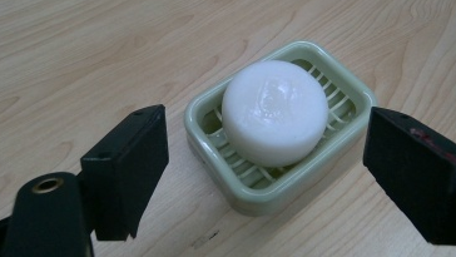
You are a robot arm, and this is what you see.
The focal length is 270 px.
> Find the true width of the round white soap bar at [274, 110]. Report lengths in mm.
62 mm
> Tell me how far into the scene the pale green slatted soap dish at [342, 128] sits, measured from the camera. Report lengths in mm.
180 mm
